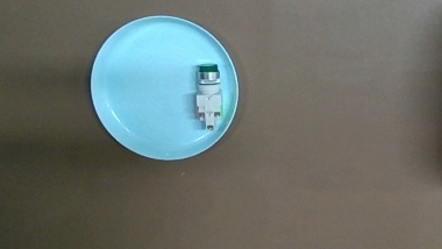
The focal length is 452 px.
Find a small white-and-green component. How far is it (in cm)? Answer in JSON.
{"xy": [210, 99], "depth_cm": 55.1}
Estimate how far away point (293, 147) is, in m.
0.604
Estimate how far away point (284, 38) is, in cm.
57.0
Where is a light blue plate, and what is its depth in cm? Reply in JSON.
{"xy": [137, 89], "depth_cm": 57.9}
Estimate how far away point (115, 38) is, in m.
0.559
